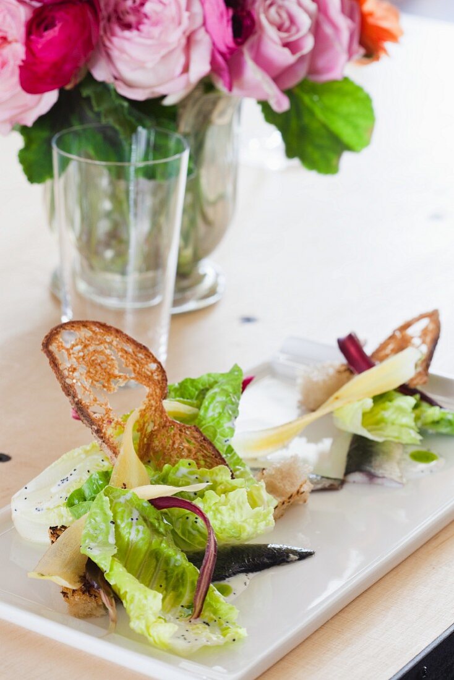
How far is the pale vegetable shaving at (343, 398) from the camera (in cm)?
103.7
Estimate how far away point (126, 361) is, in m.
0.944
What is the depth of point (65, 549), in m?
0.882
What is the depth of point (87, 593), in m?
0.877
